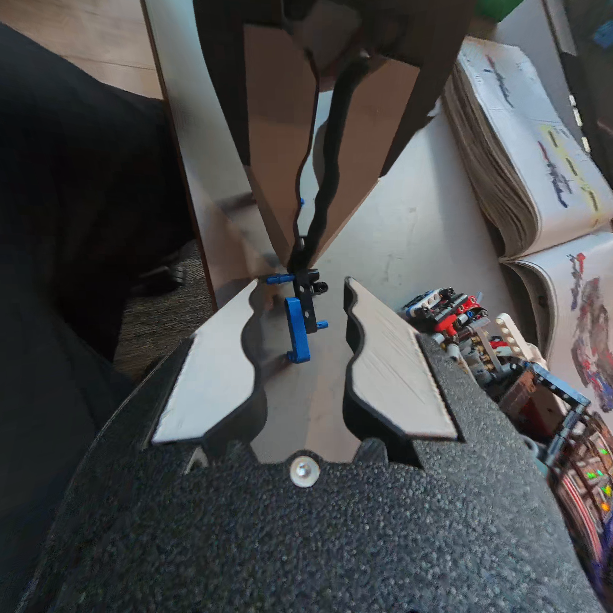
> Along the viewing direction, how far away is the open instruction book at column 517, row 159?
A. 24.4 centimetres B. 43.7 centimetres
A. 24.4 centimetres
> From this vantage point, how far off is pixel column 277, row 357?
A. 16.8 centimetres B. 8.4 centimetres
A. 16.8 centimetres
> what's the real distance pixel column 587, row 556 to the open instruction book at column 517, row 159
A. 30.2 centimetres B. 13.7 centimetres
A. 30.2 centimetres
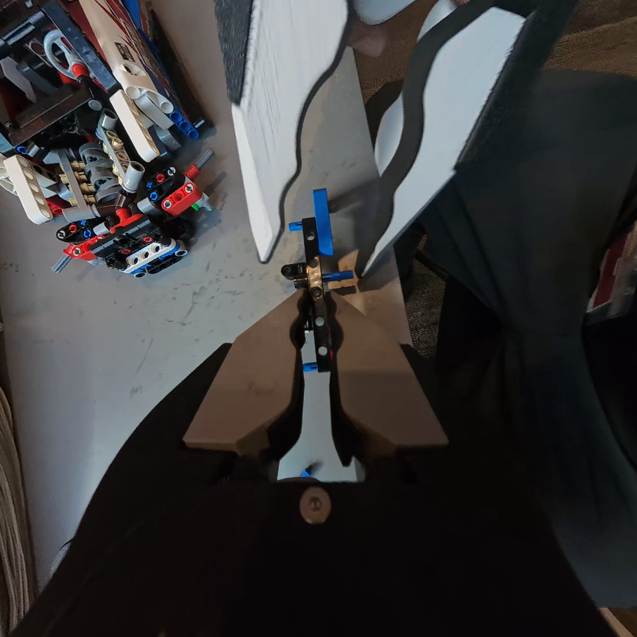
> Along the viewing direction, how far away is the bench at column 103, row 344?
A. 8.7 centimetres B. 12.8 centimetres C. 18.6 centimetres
C. 18.6 centimetres
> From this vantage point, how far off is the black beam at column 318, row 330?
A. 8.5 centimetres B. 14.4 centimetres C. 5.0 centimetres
B. 14.4 centimetres
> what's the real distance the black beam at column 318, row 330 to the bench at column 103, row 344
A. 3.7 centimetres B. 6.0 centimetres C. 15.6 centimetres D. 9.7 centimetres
C. 15.6 centimetres
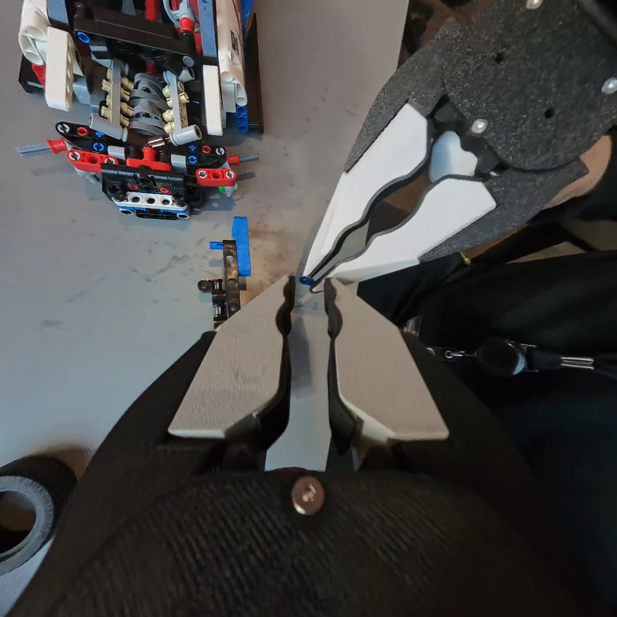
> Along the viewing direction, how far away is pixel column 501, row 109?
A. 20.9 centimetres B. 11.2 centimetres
B. 11.2 centimetres
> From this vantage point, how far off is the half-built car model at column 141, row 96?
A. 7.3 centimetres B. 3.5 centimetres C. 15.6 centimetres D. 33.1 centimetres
C. 15.6 centimetres
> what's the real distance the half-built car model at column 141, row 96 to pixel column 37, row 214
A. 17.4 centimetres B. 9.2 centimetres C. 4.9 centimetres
B. 9.2 centimetres
